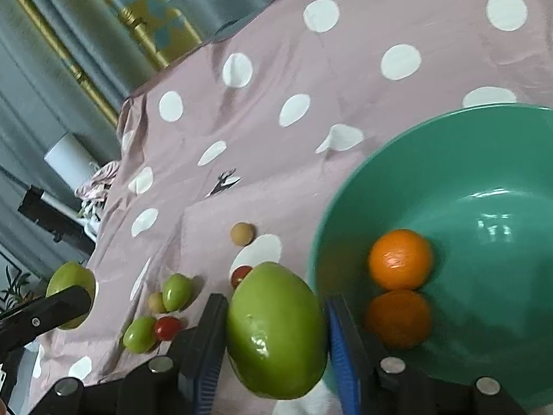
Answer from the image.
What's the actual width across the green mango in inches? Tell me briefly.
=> The green mango: about 1.3 in.
